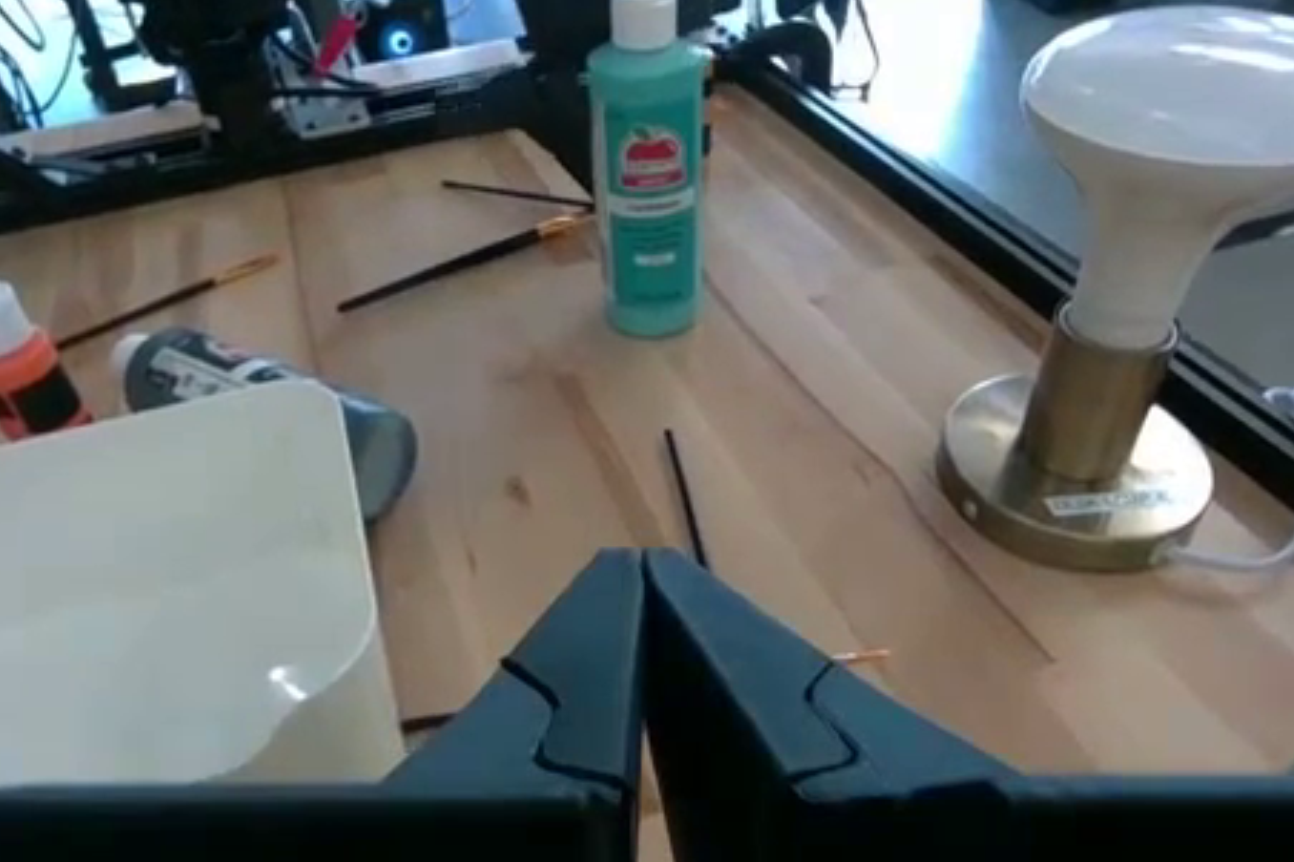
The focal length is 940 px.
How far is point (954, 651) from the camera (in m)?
0.32
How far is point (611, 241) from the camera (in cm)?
44.4
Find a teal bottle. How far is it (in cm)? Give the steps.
Position in the image: (645, 67)
Edges: (594, 157), (699, 157)
Apparent size = 699 - 594 = 105 px
Actual size: about 4.7 cm
Distance from the camera = focal length * actual size / apparent size = 940 * 4.7 / 105 = 42.1 cm
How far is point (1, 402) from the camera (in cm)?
37.8
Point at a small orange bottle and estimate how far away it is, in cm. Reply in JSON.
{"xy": [21, 385], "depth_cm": 37.6}
